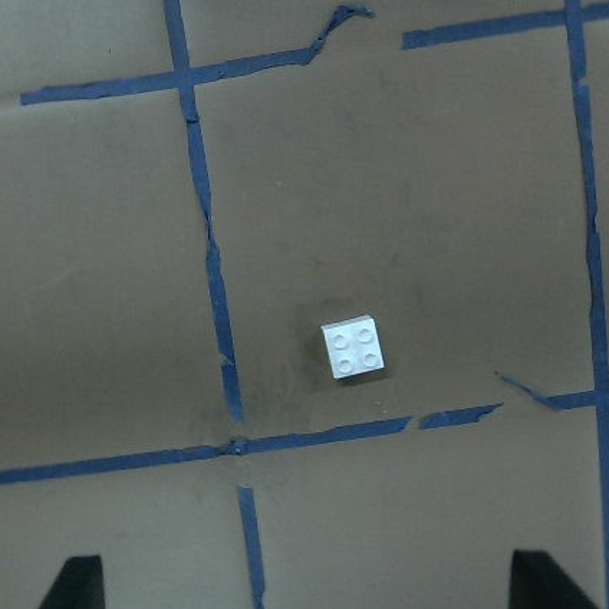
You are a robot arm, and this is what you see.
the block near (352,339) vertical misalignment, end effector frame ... up 28mm
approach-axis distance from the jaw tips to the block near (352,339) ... 255mm
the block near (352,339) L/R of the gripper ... right
